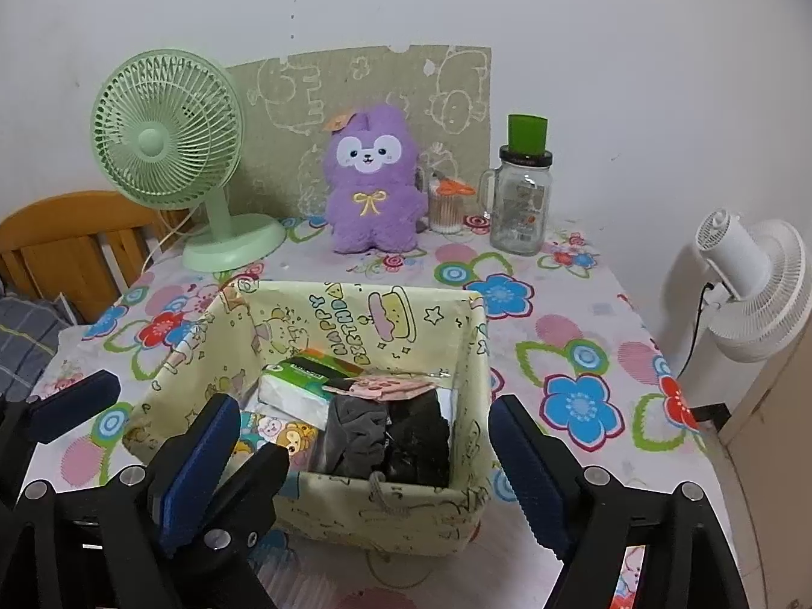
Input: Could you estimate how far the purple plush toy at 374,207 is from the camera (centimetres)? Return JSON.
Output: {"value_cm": 47.8}
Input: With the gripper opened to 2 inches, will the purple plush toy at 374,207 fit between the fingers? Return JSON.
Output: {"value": false}
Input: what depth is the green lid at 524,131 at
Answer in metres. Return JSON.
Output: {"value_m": 0.391}
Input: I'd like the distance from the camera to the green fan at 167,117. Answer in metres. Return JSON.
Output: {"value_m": 0.344}
